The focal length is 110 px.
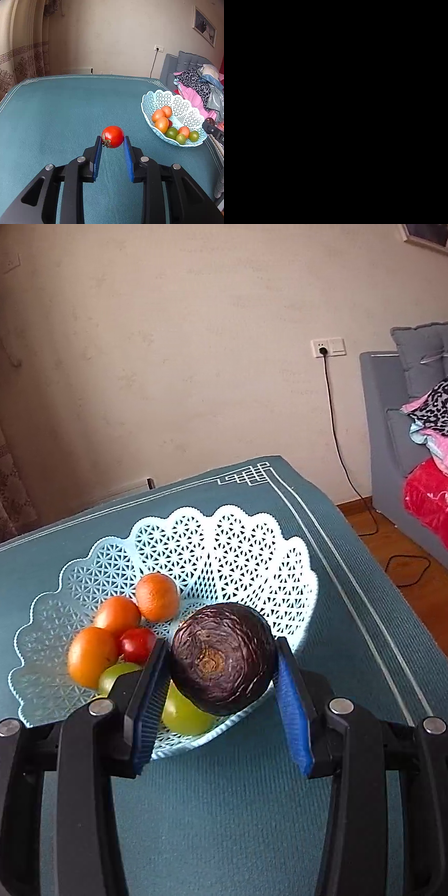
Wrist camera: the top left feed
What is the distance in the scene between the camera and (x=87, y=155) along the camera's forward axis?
0.087m

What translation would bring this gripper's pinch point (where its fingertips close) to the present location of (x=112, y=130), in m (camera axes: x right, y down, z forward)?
(0.001, -0.015, -0.010)

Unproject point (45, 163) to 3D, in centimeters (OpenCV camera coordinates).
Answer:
(-13.0, 10.1, 16.0)

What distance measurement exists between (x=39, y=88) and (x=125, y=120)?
0.358 meters

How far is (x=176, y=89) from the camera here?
139.0 centimetres

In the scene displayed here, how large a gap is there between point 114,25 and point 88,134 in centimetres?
138.5

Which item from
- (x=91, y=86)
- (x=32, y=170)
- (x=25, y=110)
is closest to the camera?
(x=32, y=170)

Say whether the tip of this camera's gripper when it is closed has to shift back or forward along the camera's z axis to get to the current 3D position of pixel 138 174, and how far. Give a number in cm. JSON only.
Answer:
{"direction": "back", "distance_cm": 6.3}

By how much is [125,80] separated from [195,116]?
35.0 cm

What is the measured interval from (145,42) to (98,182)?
163.1cm

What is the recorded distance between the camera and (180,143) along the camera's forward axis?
0.665 ft

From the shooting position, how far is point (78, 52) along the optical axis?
115.8 centimetres

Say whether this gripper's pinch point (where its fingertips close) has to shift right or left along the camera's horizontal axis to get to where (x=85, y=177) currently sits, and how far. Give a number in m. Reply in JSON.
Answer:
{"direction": "left", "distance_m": 0.019}

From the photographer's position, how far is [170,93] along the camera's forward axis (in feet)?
1.071

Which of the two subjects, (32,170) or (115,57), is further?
(115,57)

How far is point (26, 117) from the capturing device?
0.231 meters

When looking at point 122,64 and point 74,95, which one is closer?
point 74,95

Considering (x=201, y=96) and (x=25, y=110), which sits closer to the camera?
(x=25, y=110)

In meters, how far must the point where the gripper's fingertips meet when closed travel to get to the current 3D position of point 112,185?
0.098

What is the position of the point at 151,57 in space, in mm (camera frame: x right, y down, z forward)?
(603, -835, 1402)

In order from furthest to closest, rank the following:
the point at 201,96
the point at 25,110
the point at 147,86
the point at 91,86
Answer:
the point at 201,96
the point at 147,86
the point at 91,86
the point at 25,110

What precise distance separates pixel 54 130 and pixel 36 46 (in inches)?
37.46

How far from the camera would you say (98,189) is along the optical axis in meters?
0.148

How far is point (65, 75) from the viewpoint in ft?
1.528

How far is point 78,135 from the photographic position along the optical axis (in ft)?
0.746

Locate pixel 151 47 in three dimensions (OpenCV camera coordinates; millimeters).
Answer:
(585, -961, 1288)

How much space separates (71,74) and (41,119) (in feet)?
1.025
